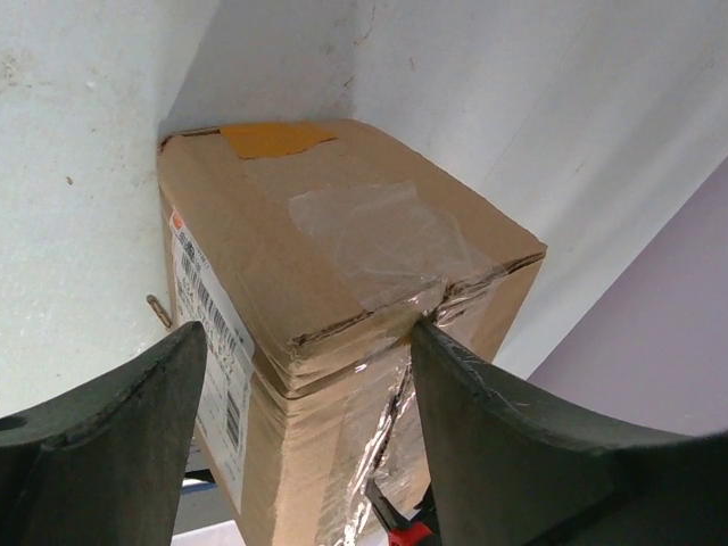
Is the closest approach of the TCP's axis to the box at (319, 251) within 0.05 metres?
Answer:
Yes.
